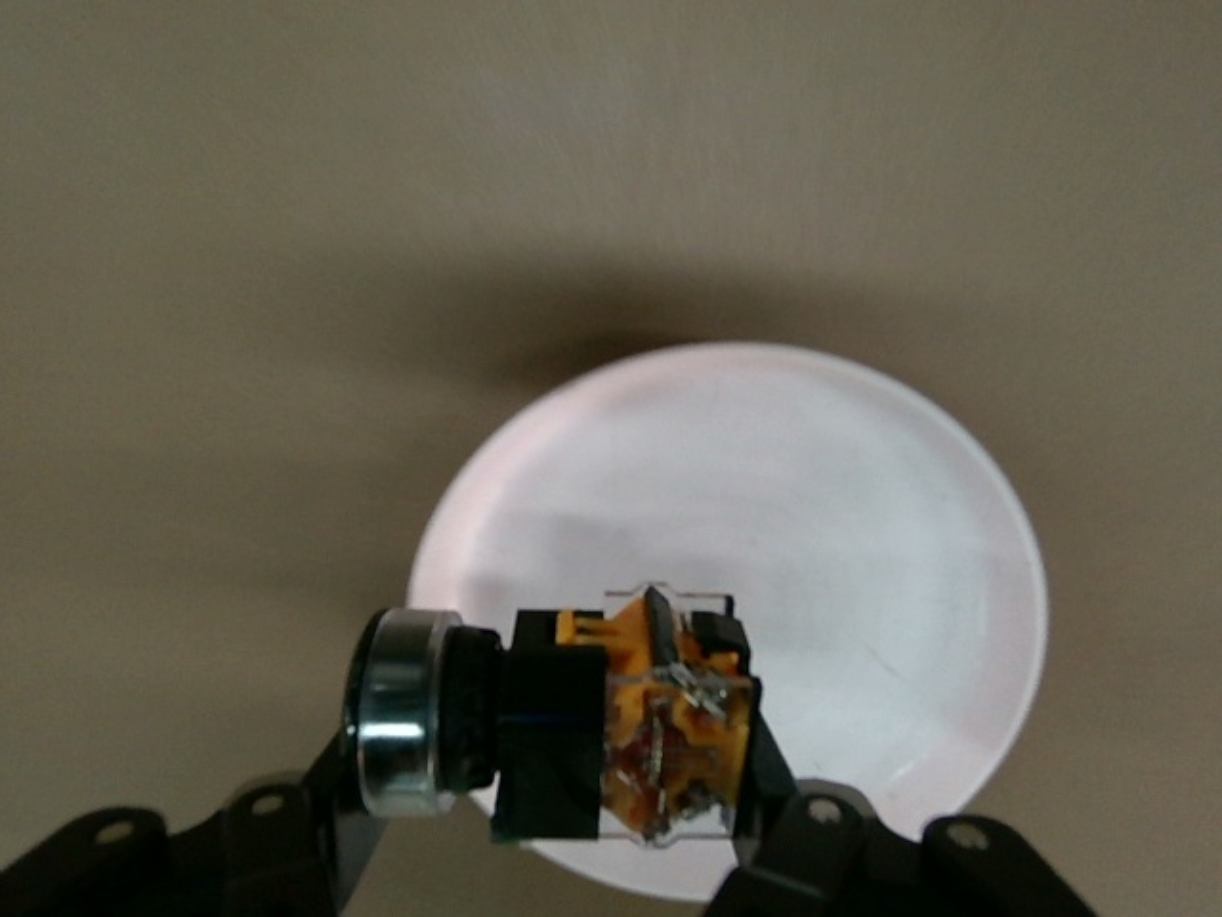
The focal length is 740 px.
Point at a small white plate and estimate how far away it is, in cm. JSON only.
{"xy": [774, 476], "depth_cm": 22.1}
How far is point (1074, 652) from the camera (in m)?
0.239
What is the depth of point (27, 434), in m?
0.230
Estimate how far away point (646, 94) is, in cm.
19.6
